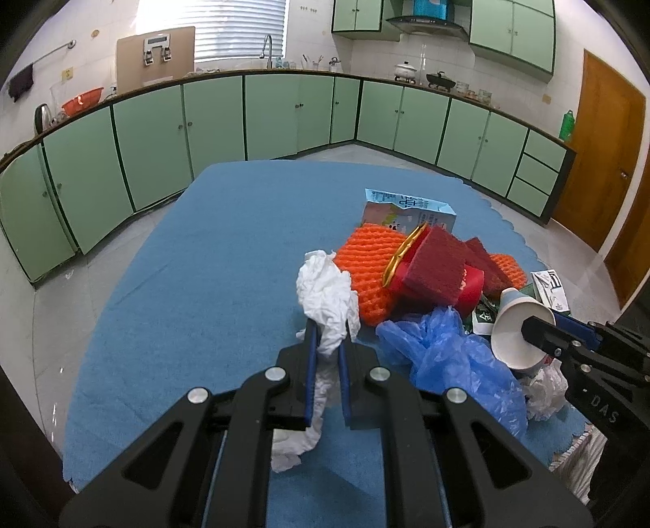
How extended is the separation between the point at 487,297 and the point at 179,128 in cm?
159.9

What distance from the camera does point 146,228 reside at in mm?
1135

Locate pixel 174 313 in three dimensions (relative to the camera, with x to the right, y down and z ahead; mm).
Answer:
(-137, 43, 191)

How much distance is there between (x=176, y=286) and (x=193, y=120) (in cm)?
144.7

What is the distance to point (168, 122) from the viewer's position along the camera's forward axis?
1.030m

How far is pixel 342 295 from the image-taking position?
12.8 cm

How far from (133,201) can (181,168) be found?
369 mm

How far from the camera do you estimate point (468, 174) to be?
6.131 ft

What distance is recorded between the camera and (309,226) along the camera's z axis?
0.306 metres

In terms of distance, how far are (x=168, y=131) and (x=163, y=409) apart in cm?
151.1

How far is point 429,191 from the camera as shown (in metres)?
0.418

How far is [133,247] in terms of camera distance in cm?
101.3

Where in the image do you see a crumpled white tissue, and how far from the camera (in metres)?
(327, 293), 0.125 metres

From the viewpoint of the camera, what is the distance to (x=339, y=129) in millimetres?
2204

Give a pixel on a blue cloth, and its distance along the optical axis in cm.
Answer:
(211, 260), 24.6 cm

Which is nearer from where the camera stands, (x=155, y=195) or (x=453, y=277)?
(x=453, y=277)

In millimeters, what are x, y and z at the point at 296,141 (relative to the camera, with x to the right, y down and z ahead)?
(-258, -1030, 1876)

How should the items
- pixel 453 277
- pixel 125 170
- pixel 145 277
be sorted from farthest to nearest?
pixel 125 170, pixel 145 277, pixel 453 277

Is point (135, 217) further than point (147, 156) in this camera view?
Yes
